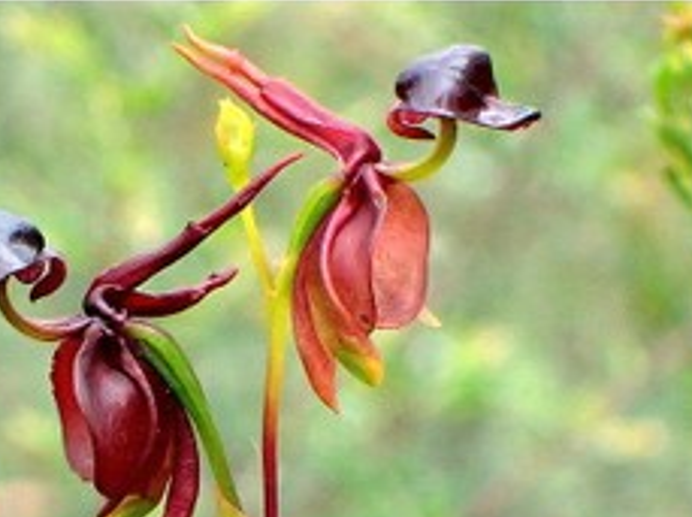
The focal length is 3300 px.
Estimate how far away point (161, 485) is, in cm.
17.4
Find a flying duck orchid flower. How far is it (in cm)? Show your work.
Position in the image: (104, 355)
Opposite edges: (7, 210), (194, 506)
Apparent size = sqrt((194 - 7)**2 + (506 - 210)**2) = 350 px
Actual size ~ 1.8 cm
Depth = focal length * actual size / apparent size = 3300 * 1.8 / 350 = 17.0 cm
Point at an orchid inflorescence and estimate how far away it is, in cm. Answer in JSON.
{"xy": [333, 325], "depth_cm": 17.3}
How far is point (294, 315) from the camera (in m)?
0.174
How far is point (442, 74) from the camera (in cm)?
17.1
